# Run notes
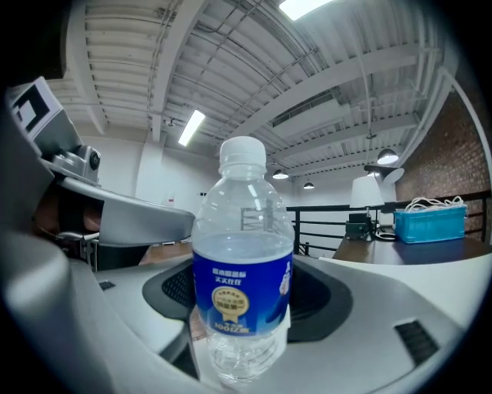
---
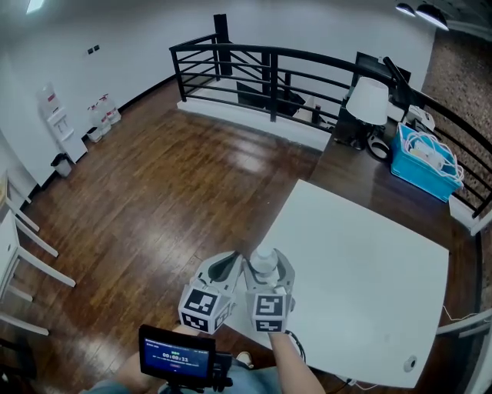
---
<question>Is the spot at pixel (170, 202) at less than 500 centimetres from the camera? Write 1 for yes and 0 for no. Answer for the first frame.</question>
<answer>1</answer>
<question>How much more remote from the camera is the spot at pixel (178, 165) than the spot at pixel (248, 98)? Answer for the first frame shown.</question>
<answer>About 108 centimetres</answer>
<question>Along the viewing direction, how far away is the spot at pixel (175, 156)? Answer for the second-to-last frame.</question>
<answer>About 274 centimetres</answer>
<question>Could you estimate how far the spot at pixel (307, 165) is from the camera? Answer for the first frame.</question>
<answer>About 434 centimetres</answer>
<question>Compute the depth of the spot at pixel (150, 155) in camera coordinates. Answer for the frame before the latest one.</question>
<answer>About 230 centimetres</answer>
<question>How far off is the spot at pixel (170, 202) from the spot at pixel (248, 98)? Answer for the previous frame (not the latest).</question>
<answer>About 283 centimetres</answer>
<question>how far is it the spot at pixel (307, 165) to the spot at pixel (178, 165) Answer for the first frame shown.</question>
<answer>About 462 centimetres</answer>
